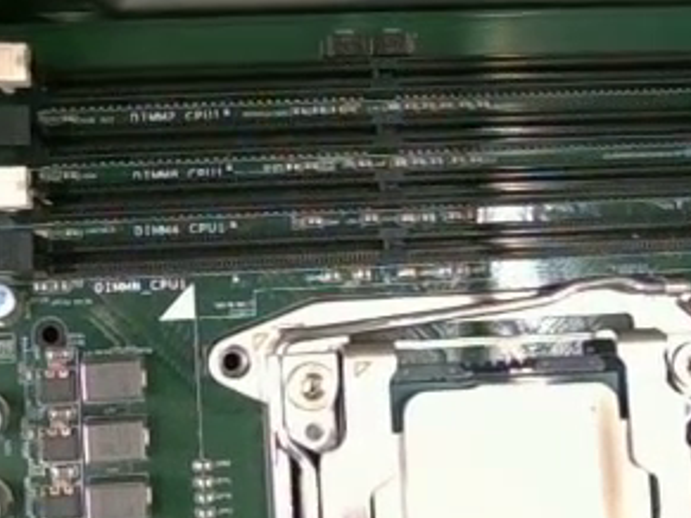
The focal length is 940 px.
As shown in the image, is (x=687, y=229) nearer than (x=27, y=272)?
No

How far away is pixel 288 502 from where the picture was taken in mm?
162

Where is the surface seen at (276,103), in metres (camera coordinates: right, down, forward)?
(-0.013, -0.028, 0.171)

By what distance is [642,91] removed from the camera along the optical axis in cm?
18.3

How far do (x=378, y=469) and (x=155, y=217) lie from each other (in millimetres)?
59

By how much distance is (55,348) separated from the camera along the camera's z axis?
16.0 cm

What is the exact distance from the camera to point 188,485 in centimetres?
16.2

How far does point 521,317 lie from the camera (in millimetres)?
174

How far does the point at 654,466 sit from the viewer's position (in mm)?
171

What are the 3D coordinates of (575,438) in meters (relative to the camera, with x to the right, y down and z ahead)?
(0.039, 0.031, 0.168)

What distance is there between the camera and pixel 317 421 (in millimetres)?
163

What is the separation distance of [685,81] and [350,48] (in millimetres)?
63

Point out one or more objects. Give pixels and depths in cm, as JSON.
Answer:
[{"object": "cpu cover", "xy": [326, 495], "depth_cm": 16.1}]

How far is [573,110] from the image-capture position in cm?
18.1

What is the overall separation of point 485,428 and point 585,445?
0.71 inches

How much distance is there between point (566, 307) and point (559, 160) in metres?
0.027
